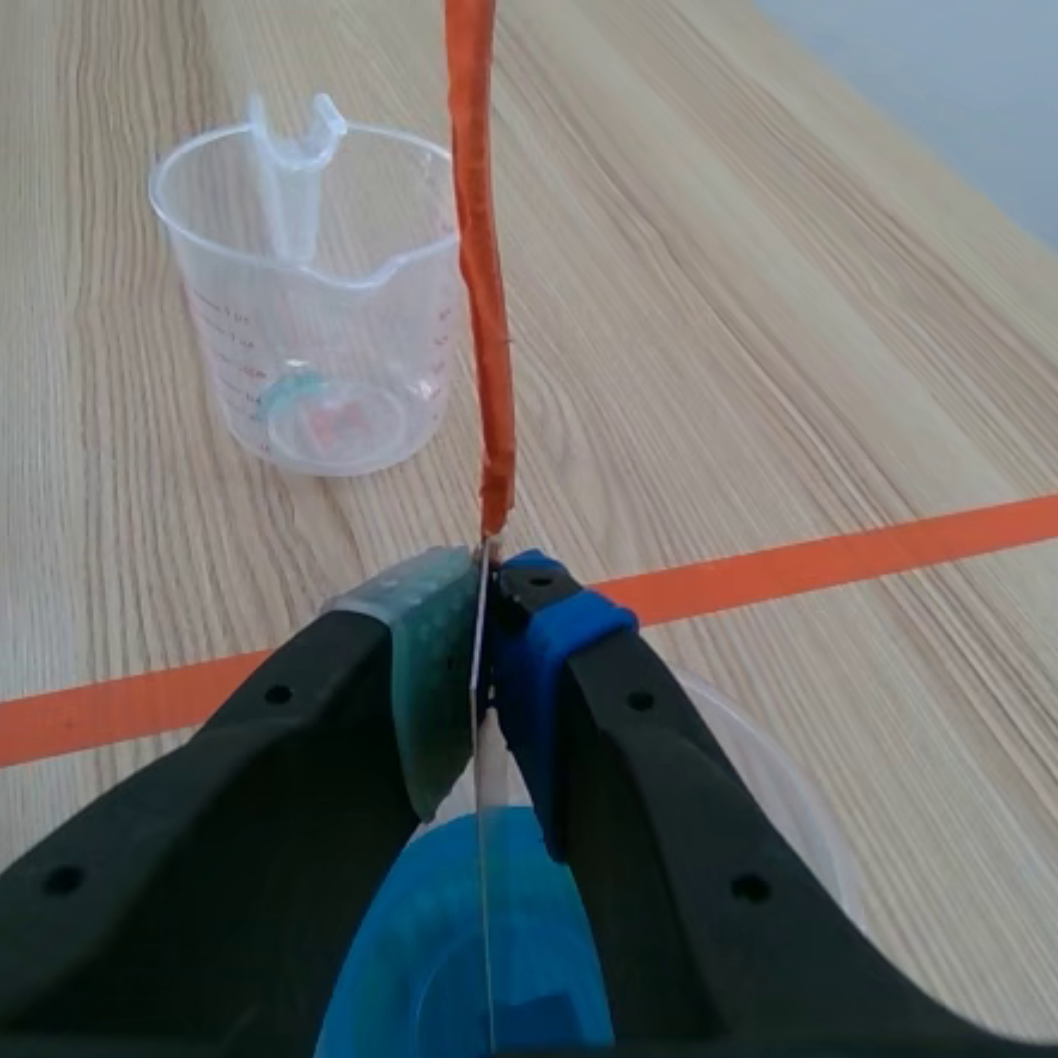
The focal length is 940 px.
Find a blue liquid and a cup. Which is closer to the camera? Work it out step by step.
Blue liquid: at (451, 1008), depth ≈ 18.1 cm
Cup: at (321, 293), depth ≈ 23.9 cm
Compare the depths: 18.1 < 23.9
Closer to the camera: blue liquid
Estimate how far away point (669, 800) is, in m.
0.074
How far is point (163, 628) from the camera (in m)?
0.267
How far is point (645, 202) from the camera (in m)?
0.469
